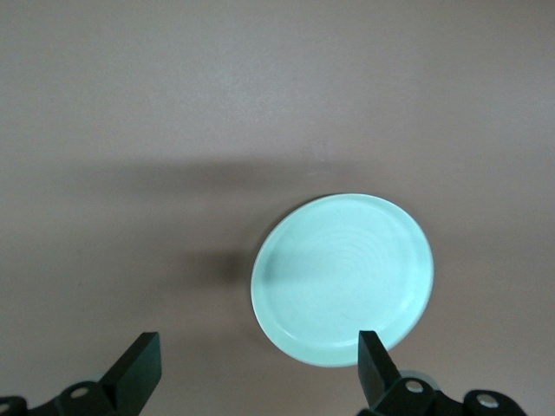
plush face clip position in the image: Can't see any plush face clip
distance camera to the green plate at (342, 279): 34.9 cm
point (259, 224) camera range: 32.4 cm
